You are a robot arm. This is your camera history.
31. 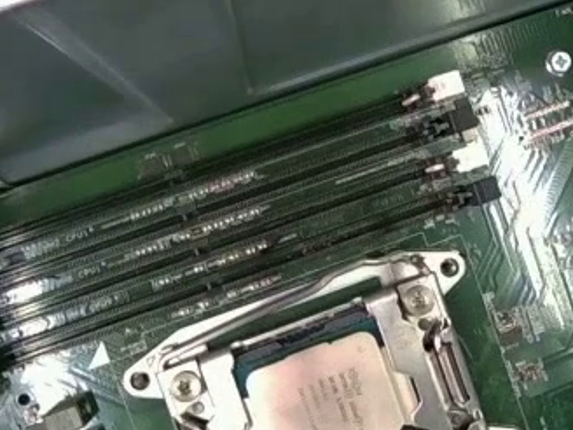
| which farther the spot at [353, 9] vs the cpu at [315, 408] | The cpu at [315, 408]. |
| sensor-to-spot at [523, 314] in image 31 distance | 20.5 cm. |
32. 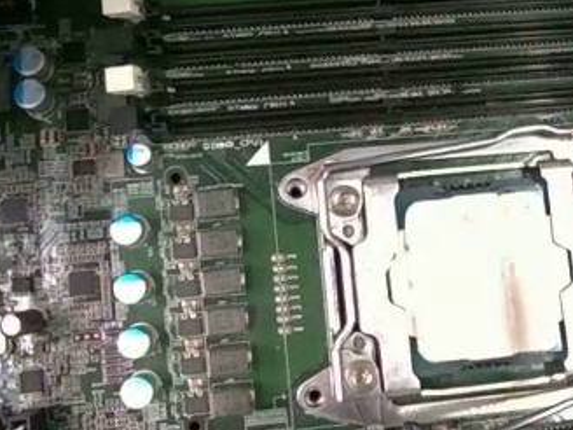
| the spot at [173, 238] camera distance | 19.2 cm. |
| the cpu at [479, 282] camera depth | 18.3 cm. |
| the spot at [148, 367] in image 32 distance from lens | 19.0 cm. |
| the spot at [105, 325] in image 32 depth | 19.1 cm. |
